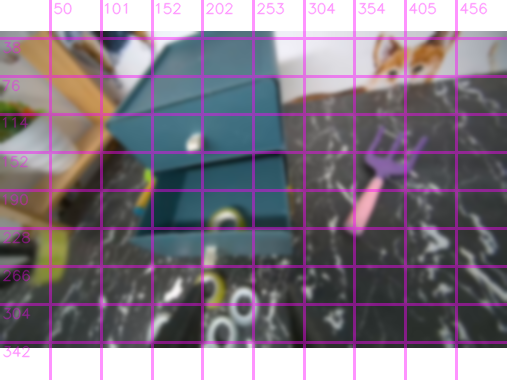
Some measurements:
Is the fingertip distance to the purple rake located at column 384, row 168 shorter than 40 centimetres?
yes

